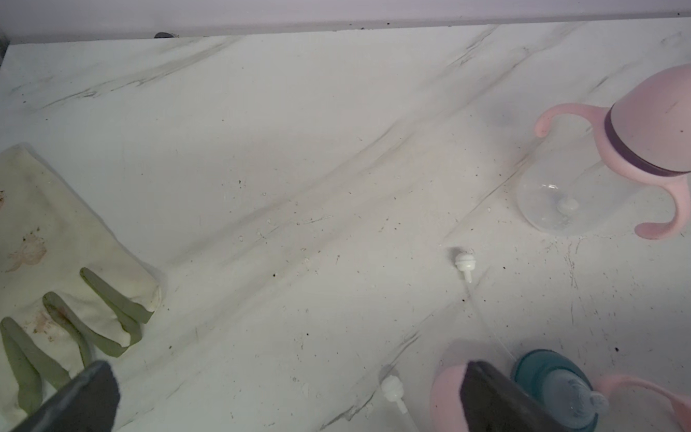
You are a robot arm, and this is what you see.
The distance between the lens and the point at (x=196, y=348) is 0.307 meters.
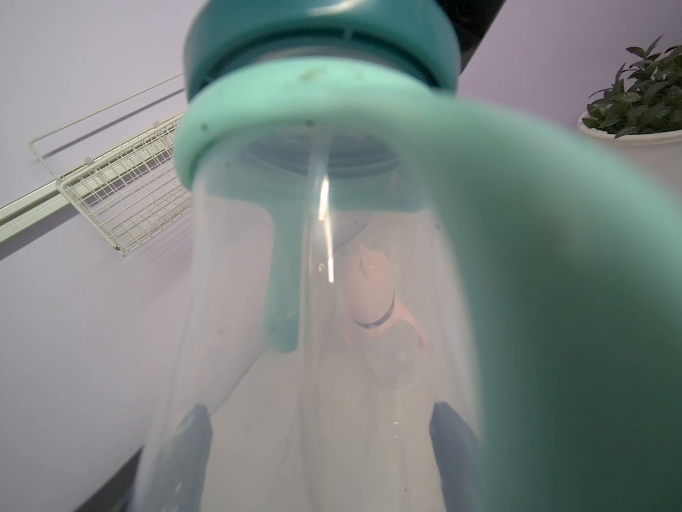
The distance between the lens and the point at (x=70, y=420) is 0.414 meters.
